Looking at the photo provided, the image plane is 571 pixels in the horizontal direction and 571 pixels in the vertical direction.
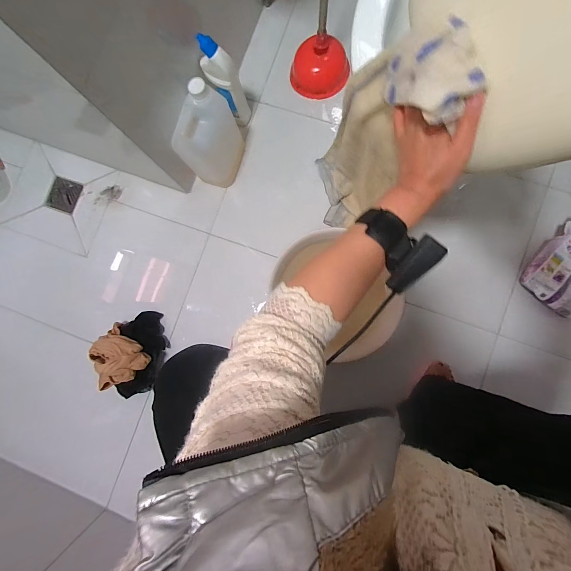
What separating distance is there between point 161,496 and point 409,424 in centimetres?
69.4

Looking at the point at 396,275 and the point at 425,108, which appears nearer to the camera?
the point at 425,108

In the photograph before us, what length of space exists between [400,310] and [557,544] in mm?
498

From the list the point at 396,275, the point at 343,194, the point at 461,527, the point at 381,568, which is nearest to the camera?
the point at 381,568

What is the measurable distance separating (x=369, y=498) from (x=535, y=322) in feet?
2.739

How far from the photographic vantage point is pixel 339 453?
16.7 centimetres

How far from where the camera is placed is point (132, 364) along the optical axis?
69.6 centimetres

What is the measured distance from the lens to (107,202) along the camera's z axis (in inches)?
34.72

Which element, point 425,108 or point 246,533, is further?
point 425,108

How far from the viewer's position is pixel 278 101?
0.842 m

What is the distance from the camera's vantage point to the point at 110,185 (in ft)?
2.882

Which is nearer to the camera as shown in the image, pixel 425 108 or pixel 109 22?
pixel 425 108

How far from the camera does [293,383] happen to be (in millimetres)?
238

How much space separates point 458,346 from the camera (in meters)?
0.774

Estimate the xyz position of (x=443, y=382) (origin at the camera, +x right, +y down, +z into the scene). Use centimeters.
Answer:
(32.6, 20.0, 61.5)

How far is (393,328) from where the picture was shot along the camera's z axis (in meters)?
0.677

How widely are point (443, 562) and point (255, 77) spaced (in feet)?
3.427

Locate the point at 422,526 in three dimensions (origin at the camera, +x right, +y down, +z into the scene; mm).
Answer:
(85, 150, 185)

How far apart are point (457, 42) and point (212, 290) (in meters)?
0.726

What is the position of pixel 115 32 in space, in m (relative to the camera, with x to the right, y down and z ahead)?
(-0.307, -0.459, 0.539)

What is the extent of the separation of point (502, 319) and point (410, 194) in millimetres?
636

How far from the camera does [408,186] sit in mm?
326

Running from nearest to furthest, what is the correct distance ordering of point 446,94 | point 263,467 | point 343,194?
point 263,467 < point 446,94 < point 343,194
